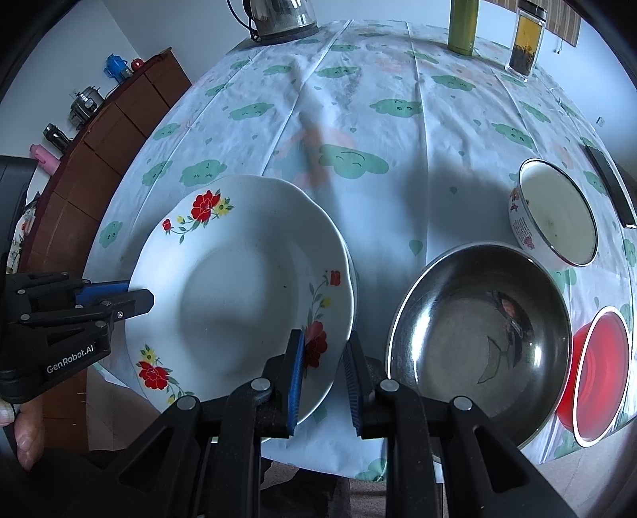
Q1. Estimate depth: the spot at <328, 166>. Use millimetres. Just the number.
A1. 220

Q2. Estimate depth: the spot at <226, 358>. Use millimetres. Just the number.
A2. 155

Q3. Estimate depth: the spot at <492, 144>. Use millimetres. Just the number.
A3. 207

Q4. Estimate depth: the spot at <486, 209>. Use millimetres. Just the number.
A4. 185

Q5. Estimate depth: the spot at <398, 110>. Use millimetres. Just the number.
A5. 241

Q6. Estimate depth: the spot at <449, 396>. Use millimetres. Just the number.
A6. 125

